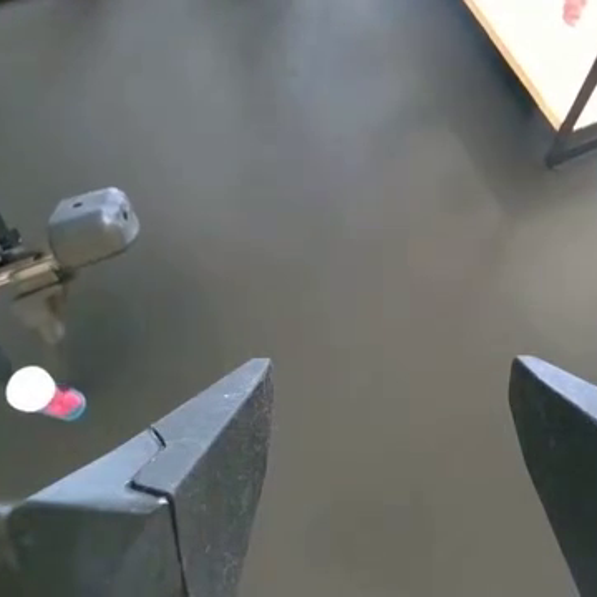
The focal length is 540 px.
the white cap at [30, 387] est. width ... 28 millimeters
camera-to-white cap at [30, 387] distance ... 331 millimeters
